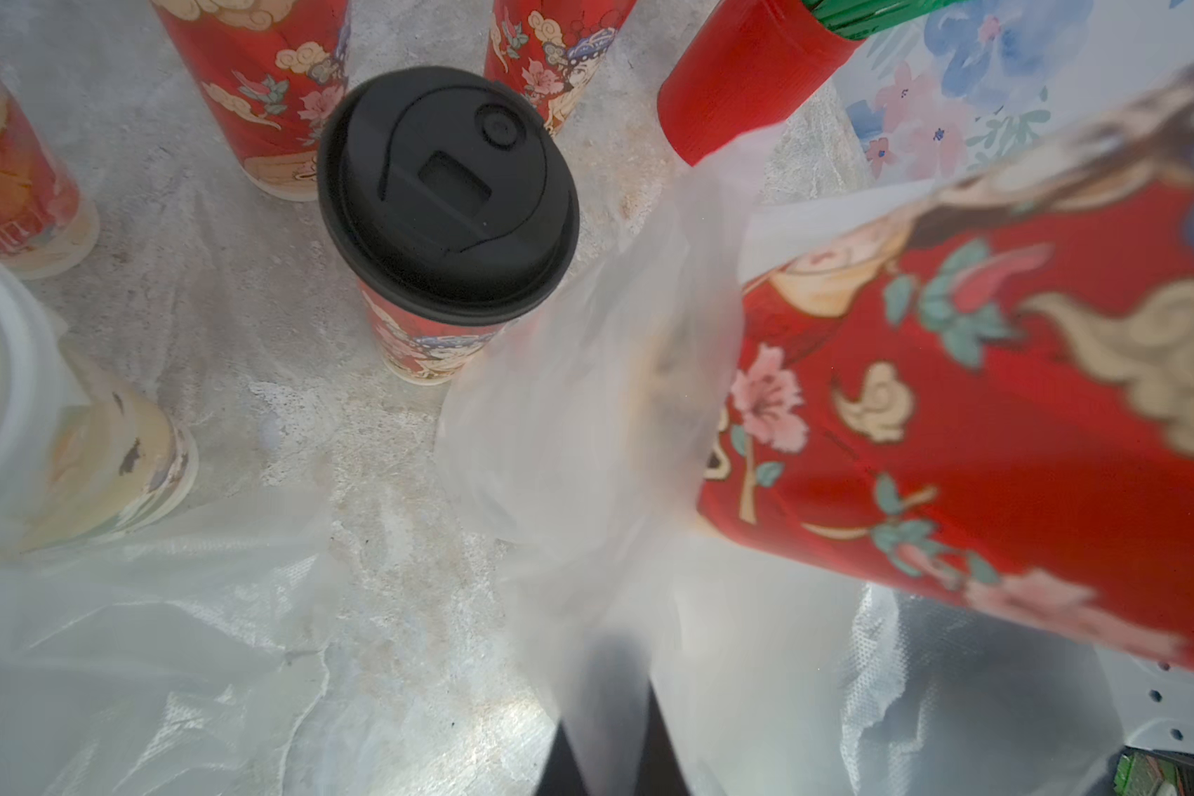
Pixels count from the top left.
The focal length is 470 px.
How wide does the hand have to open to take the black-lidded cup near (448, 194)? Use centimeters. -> ~8.0 cm.
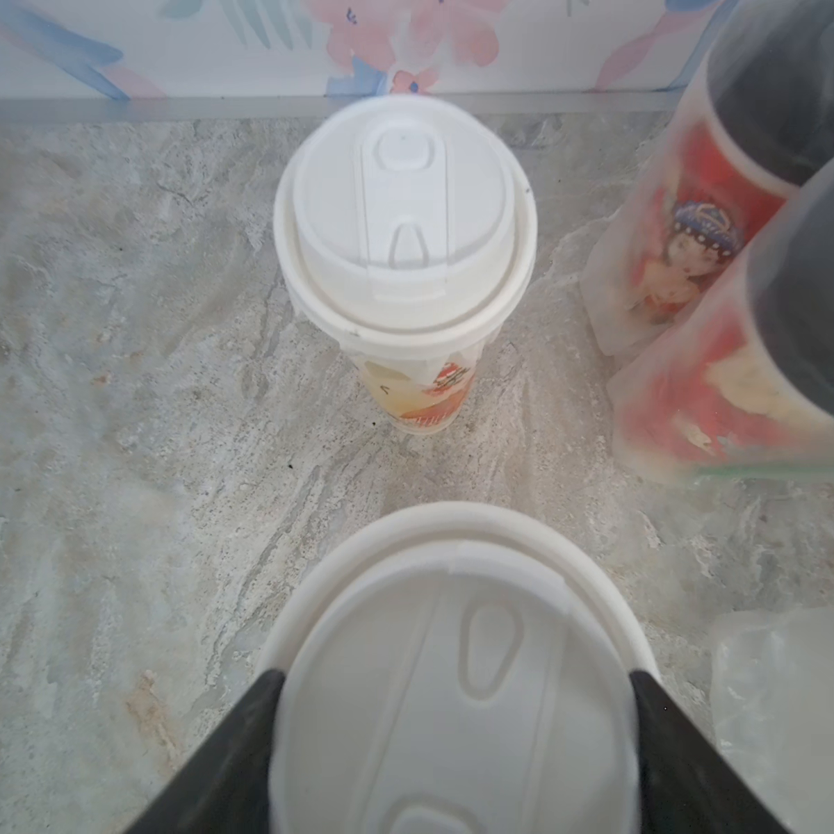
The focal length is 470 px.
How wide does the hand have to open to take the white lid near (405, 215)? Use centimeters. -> ~8.5 cm.
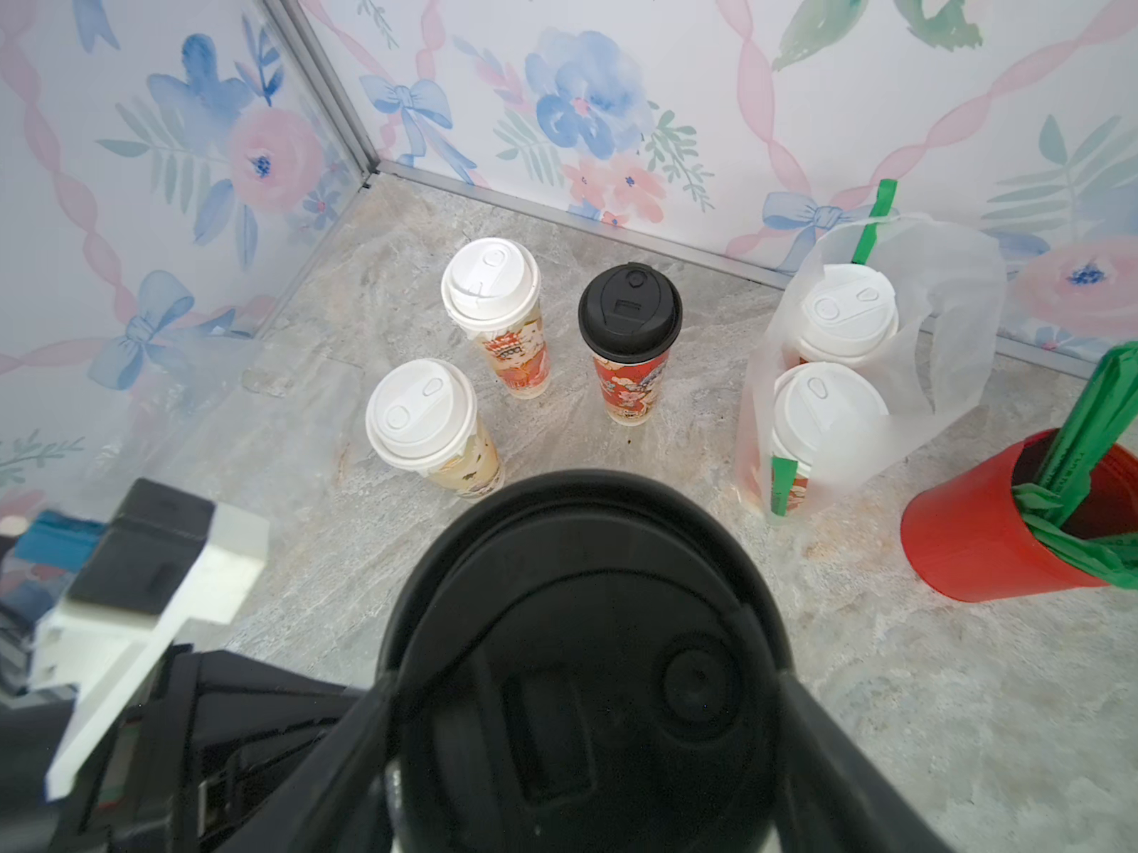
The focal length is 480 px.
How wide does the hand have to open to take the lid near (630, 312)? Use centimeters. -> ~8.6 cm.
